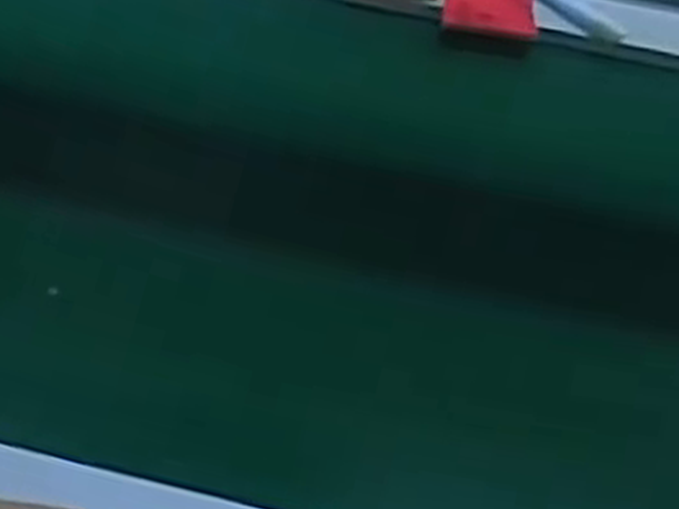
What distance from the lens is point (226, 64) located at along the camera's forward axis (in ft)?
2.497

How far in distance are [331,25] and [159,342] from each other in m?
0.219

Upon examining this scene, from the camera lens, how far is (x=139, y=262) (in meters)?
0.723

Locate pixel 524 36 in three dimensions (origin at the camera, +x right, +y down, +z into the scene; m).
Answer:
(0.113, -0.133, 0.774)

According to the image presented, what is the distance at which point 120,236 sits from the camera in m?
0.720

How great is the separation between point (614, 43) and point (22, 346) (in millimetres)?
396

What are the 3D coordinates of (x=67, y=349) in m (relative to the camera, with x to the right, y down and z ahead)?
(-0.150, 0.053, 0.694)

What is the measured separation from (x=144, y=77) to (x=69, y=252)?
11.9cm

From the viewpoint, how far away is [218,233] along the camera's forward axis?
746 millimetres

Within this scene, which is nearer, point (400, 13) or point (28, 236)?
point (28, 236)

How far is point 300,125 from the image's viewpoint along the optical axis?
2.516 feet

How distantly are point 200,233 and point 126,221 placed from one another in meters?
0.045

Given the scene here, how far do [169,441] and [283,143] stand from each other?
0.191 meters

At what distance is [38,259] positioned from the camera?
2.276ft

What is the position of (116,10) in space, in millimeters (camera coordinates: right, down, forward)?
(-135, -147, 769)

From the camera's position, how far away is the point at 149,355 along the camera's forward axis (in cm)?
71.5

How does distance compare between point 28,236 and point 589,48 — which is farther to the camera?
point 589,48

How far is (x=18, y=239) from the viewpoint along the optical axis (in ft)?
2.261

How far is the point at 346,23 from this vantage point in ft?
2.528
